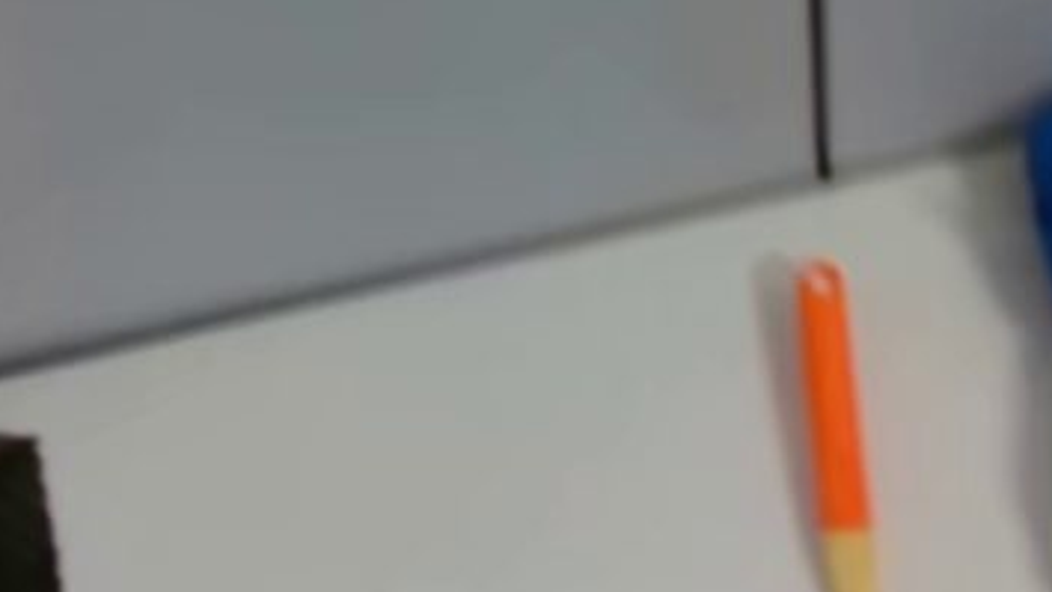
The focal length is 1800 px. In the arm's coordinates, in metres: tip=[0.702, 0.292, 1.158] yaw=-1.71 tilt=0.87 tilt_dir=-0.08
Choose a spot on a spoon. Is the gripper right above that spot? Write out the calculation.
Spoon: pixel (833, 432)
Spot straight below the gripper: below the picture
Offset right in the picture ~ 0.046 m
Offset up in the picture ~ 0.103 m
Picture right, in the arm's axes = (cos(yaw), sin(yaw)) = (cos(-1.71), sin(-1.71)) = (-0.139, -0.990)
Picture up, in the arm's axes = (-sin(yaw), cos(yaw)) = (0.990, -0.139)
Move = offset right * picture right + offset up * picture up = 0.046 * (-0.139, -0.990) + 0.103 * (0.990, -0.139) = (0.096, -0.060) m
Target = tip + move = (0.702, 0.292) + (0.096, -0.060) = (0.798, 0.232) m
Length of the move = sqrt(0.096**2 + (-0.060)**2) = 0.113 m
Lined up (within 0.02 m)? 0.113 >= 0.02, so no
